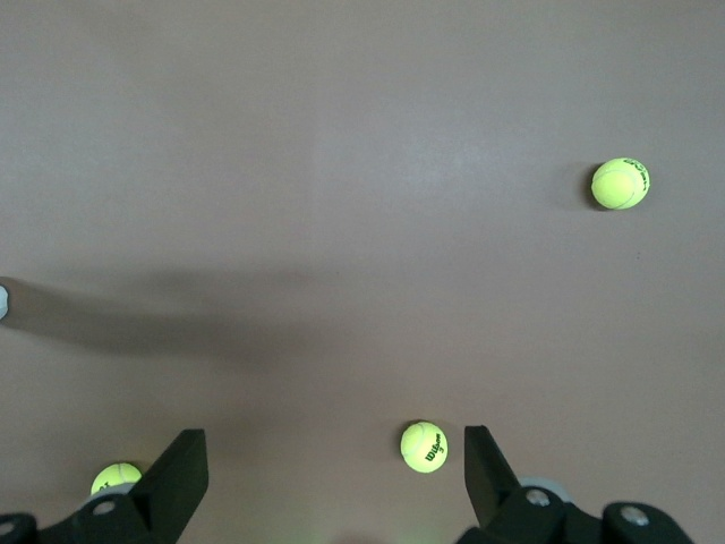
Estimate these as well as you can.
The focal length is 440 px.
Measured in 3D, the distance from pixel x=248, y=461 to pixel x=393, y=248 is 40.1 cm.
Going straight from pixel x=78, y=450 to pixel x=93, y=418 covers 6.0 cm.
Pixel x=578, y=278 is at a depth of 63.0 cm.
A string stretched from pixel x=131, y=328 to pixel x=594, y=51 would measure 75.7 cm.
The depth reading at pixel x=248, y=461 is 68.1 cm.
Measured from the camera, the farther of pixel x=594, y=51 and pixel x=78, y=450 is pixel x=78, y=450.
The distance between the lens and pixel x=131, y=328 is 64.9 cm.
